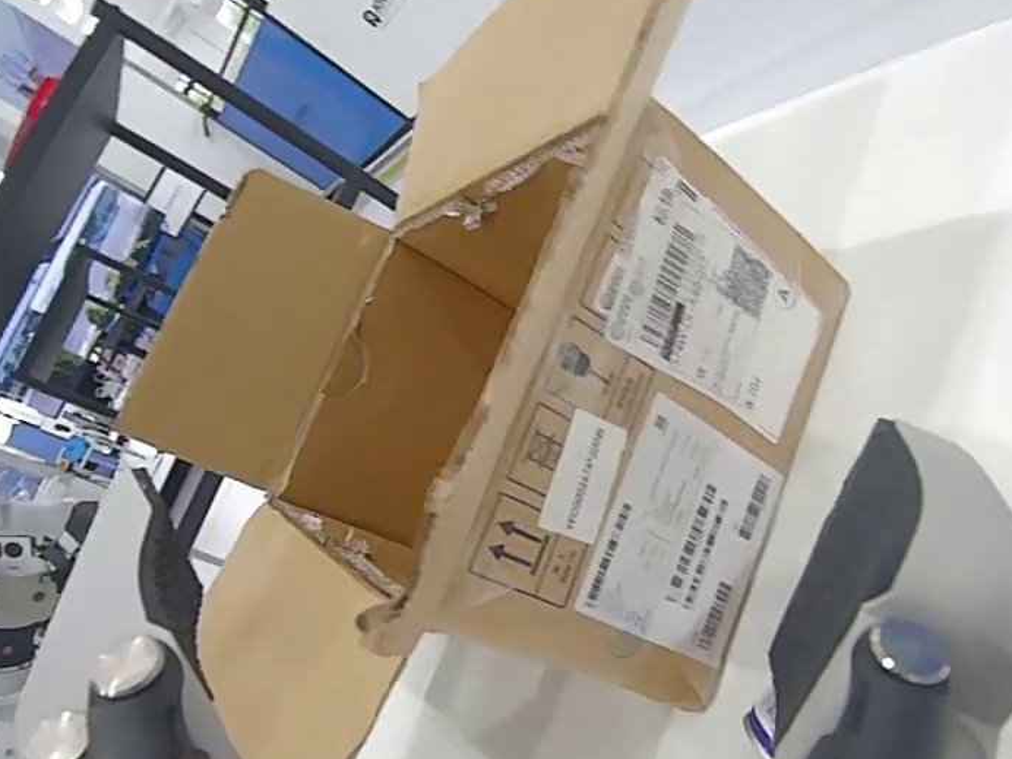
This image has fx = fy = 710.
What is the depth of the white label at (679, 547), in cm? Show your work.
Actual size ≈ 9.7 cm
Edges: (644, 638), (723, 437)
Size in the image = √((723 − 644)² + (638 − 437)²) = 216 px
Distance from the camera = focal length × actual size ÷ size in the image = 710 × 9.7 ÷ 216 = 31.9 cm
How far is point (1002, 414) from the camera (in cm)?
28.5
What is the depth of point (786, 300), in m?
0.352
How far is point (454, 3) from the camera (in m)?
3.044
